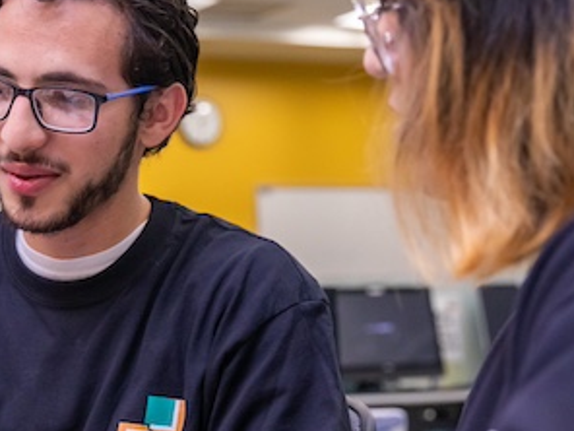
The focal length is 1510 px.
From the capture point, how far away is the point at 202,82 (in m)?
10.8

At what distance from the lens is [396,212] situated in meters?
1.01

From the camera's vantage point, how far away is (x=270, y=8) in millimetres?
9526

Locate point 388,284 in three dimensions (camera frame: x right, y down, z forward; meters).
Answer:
(0.49, 0.33, 7.36)

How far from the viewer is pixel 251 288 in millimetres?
1661

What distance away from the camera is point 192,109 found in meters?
2.02

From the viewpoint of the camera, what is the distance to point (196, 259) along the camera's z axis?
1.74 metres

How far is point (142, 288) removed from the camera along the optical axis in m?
1.71

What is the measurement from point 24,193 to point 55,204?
0.04m

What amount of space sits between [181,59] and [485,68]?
3.31 feet

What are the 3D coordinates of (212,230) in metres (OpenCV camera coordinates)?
(-0.09, 0.02, 1.81)

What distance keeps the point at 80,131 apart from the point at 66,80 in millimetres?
61

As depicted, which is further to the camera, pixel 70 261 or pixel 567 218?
pixel 70 261

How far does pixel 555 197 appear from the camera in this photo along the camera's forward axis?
0.87 metres

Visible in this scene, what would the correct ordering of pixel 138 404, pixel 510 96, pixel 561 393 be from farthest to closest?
pixel 138 404 → pixel 510 96 → pixel 561 393

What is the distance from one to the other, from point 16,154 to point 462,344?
5798 mm

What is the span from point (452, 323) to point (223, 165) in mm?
3786

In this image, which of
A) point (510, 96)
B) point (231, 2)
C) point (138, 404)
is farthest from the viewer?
point (231, 2)

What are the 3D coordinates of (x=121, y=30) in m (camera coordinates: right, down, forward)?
(-0.19, -0.22, 1.78)

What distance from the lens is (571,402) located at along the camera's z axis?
72cm

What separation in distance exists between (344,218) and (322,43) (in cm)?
120

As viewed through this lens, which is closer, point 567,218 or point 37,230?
point 567,218

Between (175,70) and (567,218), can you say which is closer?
(567,218)
